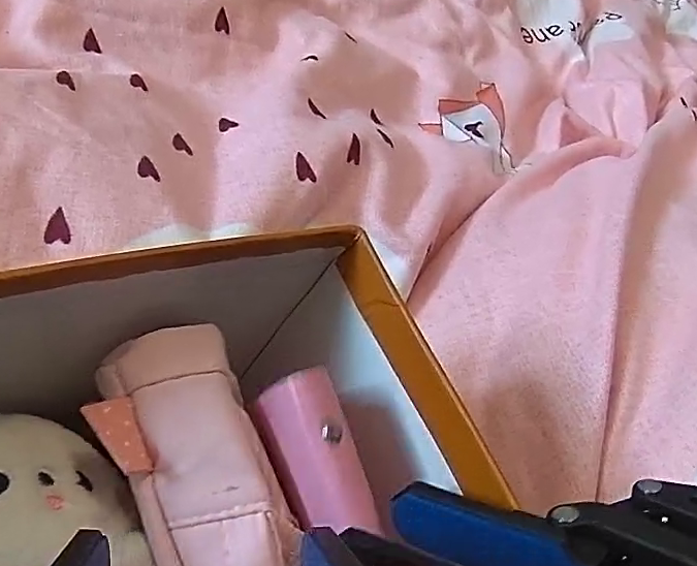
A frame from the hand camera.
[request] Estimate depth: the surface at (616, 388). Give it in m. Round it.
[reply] 0.32 meters
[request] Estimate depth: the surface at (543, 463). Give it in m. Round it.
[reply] 0.30 meters
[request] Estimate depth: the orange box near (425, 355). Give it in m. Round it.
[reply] 0.22 meters
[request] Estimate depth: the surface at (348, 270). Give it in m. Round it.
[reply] 0.24 meters
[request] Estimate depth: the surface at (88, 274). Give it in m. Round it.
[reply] 0.18 meters
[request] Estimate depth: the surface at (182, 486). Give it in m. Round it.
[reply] 0.19 meters
